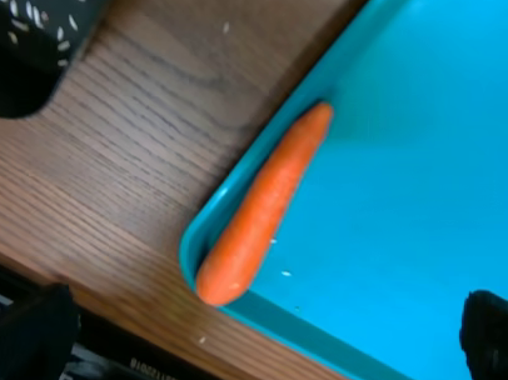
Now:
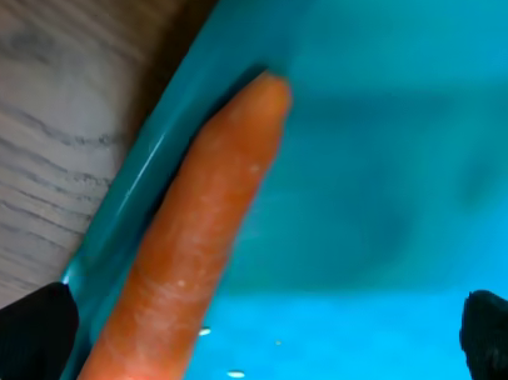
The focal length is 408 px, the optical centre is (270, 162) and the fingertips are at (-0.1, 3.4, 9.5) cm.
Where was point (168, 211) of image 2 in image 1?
[273, 159]
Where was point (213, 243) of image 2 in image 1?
[294, 176]
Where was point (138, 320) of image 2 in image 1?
[253, 214]
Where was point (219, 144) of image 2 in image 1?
[301, 130]
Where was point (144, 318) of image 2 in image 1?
[257, 213]
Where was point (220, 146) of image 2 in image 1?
[301, 131]
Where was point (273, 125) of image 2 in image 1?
[324, 123]
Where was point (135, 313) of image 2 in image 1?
[252, 210]
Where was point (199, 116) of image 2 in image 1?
[293, 118]
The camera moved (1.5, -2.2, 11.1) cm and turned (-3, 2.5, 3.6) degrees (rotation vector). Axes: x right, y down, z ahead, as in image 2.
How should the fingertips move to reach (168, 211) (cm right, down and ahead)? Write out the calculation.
In image 1: (273, 159)
Lens distortion: small
Without the rotation = (273, 159) rotated by (3, -2.5, -3.6) degrees = (254, 138)
Parallax in x = 254 − 168 = 86 px
Pixels from centre = 254 − 270 = -16 px
Depth = (focal length × move right − pixels from centre × move ahead) ÷ parallax = (408 × 1.5 − (-16) × 11.1) ÷ 86 = (612 − (-177.6)) ÷ 86 = 789.6 ÷ 86 = 9.2 cm
Right of the camera = (x − centre x) × depth ÷ focal length = (168 − 270) × 9.2 ÷ 408 = -2.3 cm
Down from the camera = (y − centre y) × depth ÷ focal length = (211 − 162) × 9.2 ÷ 408 = 1.1 cm
Offset = (right, down, depth) − fingertips = (-2.3, 1.1, 9.2) − (-0.1, 3.4, 9.5) = (-2.2, -2.3, -0.3) cm
If I closed now, would that point be between the fingertips? no
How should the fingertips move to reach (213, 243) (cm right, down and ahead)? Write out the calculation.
In image 1: (294, 176)
Lens distortion: small
Without the rotation = (294, 176) rotated by (3, -2.5, -3.6) degrees = (276, 154)
Parallax in y = 154 − 243 = -89 px
Pixels from centre = 154 − 162 = -8 px
Depth = (focal length × move down − pixels from centre × move ahead) ÷ parallax = (408 × (-2.2) − (-8) × 11.1) ÷ (-89) = (-897.6 − (-88.8)) ÷ (-89) = -808.8 ÷ (-89) = 9.1 cm
Right of the camera = (x − centre x) × depth ÷ focal length = (213 − 270) × 9.1 ÷ 408 = -1.3 cm
Down from the camera = (y − centre y) × depth ÷ focal length = (243 − 162) × 9.1 ÷ 408 = 1.8 cm
Offset = (right, down, depth) − fingertips = (-1.3, 1.8, 9.1) − (-0.1, 3.4, 9.5) = (-1.2, -1.6, -0.4) cm
If I closed now, would that point be between the fingertips? maybe
